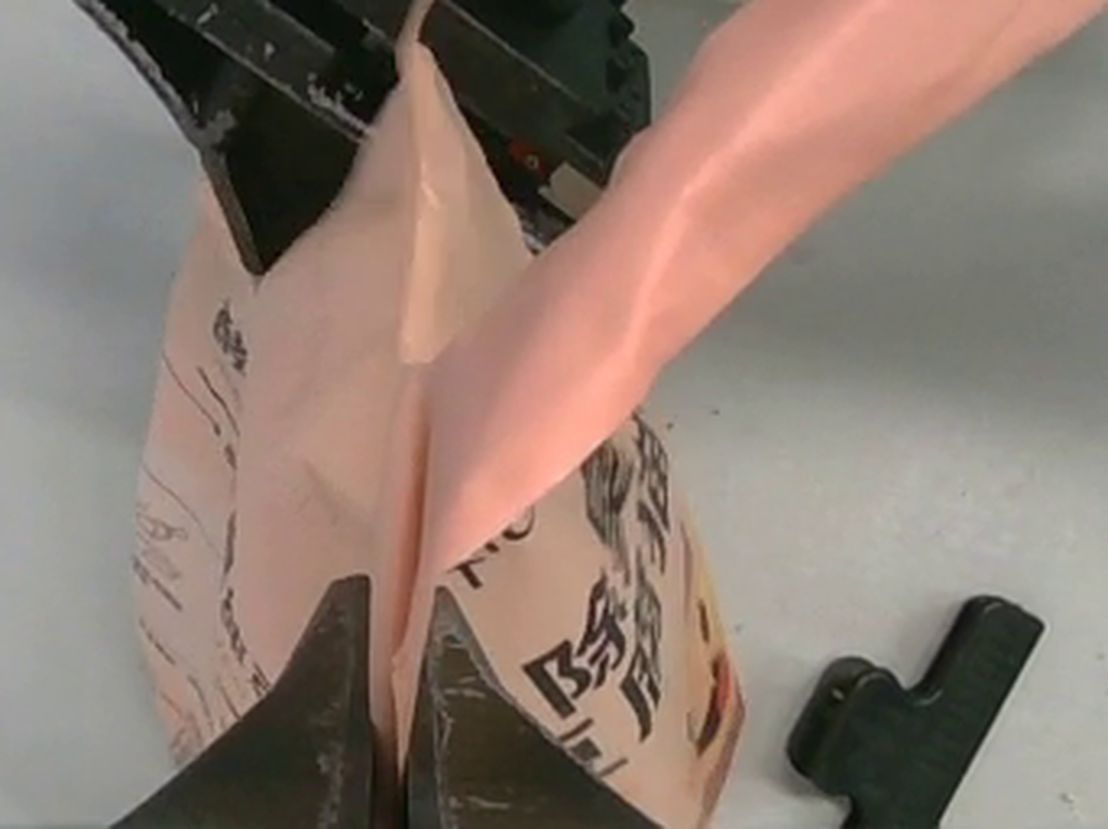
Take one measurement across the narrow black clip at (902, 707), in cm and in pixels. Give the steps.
True size ~ 4.5 cm
Opposite edges: (827, 667), (978, 749)
Apparent size = sqrt((978 - 827)**2 + (749 - 667)**2) = 172 px
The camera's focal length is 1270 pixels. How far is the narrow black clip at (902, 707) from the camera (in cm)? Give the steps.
Depth = focal length * true size / apparent size = 1270 * 4.5 / 172 = 33.2 cm
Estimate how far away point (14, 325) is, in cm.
41.8
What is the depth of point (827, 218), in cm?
37.1
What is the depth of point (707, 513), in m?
0.369
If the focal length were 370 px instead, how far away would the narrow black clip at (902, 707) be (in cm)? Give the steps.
Depth = focal length * true size / apparent size = 370 * 4.5 / 172 = 9.7 cm
